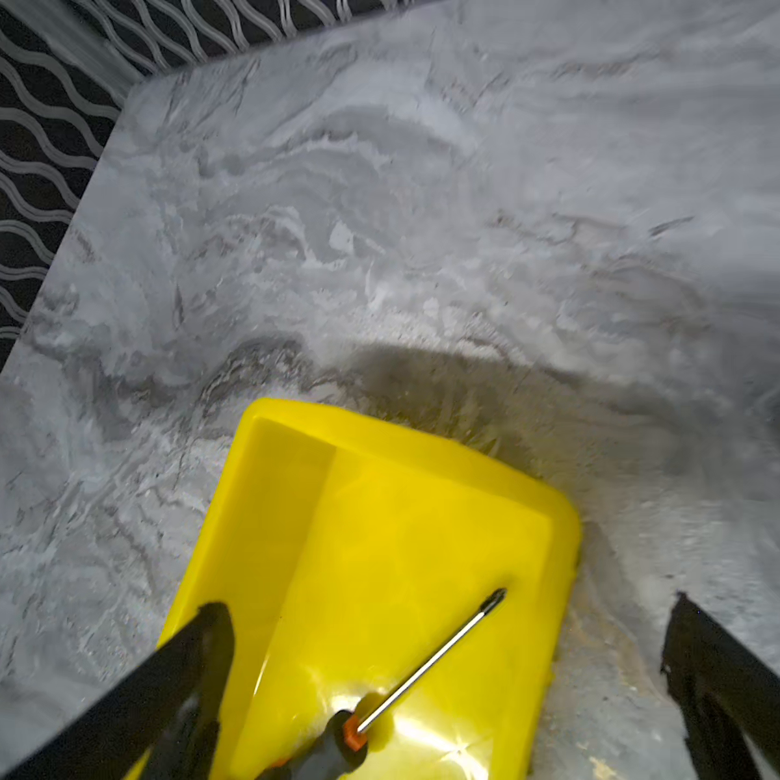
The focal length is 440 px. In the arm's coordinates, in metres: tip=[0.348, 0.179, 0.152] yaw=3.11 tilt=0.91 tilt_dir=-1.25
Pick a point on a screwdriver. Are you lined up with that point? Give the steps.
Screwdriver: pixel (336, 754)
Where the gripper would land if lowered straight down: (565, 590)
Offset right in the image ≈ -0.112 m
Offset up in the image ≈ -0.069 m
Image right, in the arm's axes = (cos(yaw), sin(yaw)) = (cos(3.11), sin(3.11)) = (-1.000, 0.032)
Image up, in the arm's axes = (-sin(yaw), cos(yaw)) = (-0.032, -1.000)
Move = offset right × image right + offset up × image up = -0.112 × (-1.000, 0.032) + (-0.069) × (-0.032, -1.000) = (0.114, 0.065) m
Goal = tip + move = (0.348, 0.179) + (0.114, 0.065) = (0.462, 0.244) m
Length of the move = √(0.114² + 0.065²) = 0.131 m
Lined up (within 0.02 m)? 0.131 ≥ 0.02, so no
